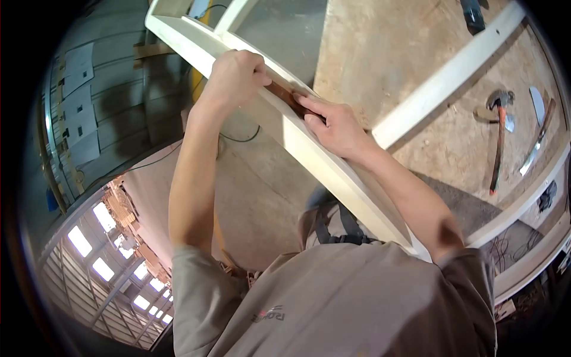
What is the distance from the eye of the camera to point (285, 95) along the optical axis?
292mm

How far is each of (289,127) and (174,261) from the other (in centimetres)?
28.0

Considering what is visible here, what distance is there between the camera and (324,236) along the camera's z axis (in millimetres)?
419

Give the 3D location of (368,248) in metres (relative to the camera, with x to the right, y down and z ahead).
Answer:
(0.108, 0.110, 0.282)

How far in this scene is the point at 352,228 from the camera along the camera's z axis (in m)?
0.396

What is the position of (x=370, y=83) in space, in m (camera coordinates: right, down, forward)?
(0.137, -0.205, 0.319)

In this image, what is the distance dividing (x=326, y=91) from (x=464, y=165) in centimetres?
37.7

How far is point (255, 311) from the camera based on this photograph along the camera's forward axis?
21.4 cm

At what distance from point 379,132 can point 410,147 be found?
9.4cm

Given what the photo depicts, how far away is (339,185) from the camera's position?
0.302m

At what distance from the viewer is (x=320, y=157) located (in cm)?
28.8

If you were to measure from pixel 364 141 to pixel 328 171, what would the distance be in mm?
77

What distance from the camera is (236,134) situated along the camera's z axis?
151.4 cm

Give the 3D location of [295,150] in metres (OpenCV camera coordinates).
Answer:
(-0.015, -0.054, 0.295)

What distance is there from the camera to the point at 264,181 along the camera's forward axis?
1749 millimetres

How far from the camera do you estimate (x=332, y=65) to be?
0.324 meters
